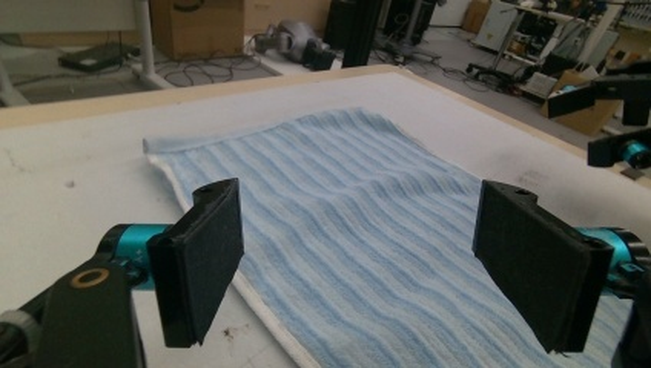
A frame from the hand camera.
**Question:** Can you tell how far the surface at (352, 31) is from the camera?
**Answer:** The distance between the lens and the surface at (352, 31) is 140.6 centimetres.

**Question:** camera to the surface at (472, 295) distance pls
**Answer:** The distance between the camera and the surface at (472, 295) comes out to 21.2 centimetres.

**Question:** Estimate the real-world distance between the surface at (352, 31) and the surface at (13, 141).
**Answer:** A string stretched from the surface at (352, 31) to the surface at (13, 141) would measure 135.7 centimetres.

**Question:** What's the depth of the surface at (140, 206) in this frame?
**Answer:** From the viewpoint of this photo, the surface at (140, 206) is 22.0 centimetres away.

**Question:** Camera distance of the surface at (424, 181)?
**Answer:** The distance from the camera to the surface at (424, 181) is 31.3 centimetres.

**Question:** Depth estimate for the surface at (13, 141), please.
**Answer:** From where the picture was taken, the surface at (13, 141) is about 24.7 centimetres away.

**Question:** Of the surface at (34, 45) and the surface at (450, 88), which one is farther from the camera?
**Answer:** Of the surface at (450, 88) and the surface at (34, 45), the more remote from the camera is the surface at (450, 88).

